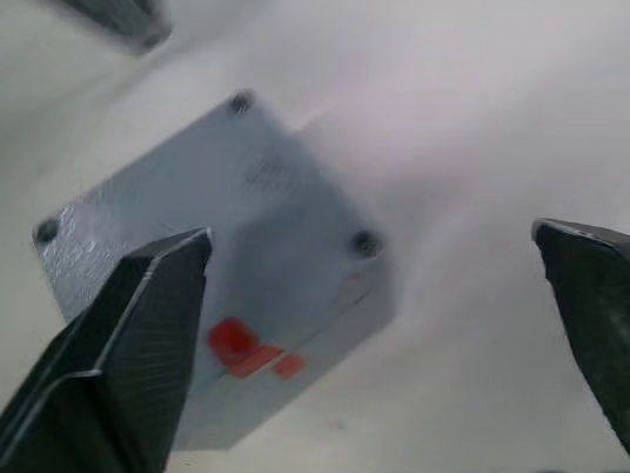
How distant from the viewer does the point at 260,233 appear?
12.1cm

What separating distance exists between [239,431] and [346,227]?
0.076 meters

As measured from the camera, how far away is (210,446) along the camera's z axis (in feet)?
0.468

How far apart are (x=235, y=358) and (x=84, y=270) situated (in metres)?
0.050

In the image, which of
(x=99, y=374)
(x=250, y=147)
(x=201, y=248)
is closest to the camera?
(x=99, y=374)

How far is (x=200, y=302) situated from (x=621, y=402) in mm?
78

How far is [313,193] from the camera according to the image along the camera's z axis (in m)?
0.124

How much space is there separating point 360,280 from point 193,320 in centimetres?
4.3

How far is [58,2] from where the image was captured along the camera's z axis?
0.348ft

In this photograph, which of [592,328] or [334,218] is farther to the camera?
[334,218]

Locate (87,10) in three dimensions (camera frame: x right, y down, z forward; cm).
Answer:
(-5.3, -5.3, 10.7)

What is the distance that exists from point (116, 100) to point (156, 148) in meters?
0.116

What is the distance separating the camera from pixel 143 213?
0.428 feet

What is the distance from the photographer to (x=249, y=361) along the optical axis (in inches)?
4.32

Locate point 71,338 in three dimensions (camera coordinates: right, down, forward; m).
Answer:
(-0.033, 0.014, 0.065)

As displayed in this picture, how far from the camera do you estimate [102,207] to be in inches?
5.26

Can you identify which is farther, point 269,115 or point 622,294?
point 269,115

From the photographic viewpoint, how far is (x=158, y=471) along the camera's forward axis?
7.4 cm

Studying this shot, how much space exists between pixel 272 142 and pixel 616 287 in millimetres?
94

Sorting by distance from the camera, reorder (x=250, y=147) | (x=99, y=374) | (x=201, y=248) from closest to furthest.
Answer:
(x=99, y=374) < (x=201, y=248) < (x=250, y=147)

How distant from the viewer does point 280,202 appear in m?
0.124

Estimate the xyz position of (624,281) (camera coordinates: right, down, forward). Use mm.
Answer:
(49, 7, 70)

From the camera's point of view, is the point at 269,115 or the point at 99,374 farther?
the point at 269,115
